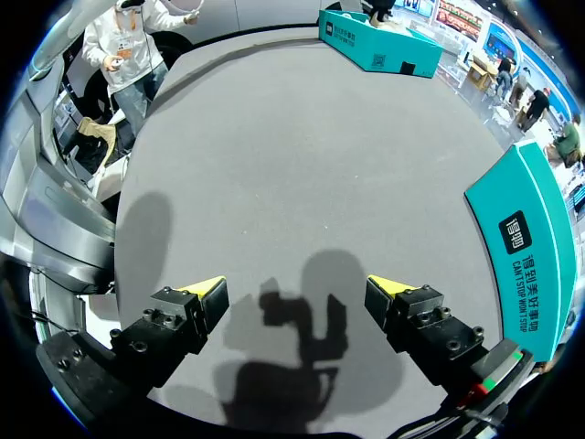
<question>am i right that the surface at 427,230 is further from camera than the surface at 377,148
Yes or no?</question>
<answer>No</answer>
<question>Straight-line distance, the surface at 377,148 to the surface at 427,230? Tell me briefly.</question>
<answer>Around 15.1cm.</answer>
<question>How far is the surface at 454,157 from me, looking through this camera? Tell me briefly.</question>
<answer>Around 28.0cm.</answer>
<question>What distance is the surface at 305,355 from the camera at? Tell me briefly.</question>
<answer>17.0cm or so.</answer>
<question>Report the depth difference of the surface at 295,65 with respect to the surface at 256,181. Tell me briefly.</question>
<answer>Around 15.6cm, I think.</answer>
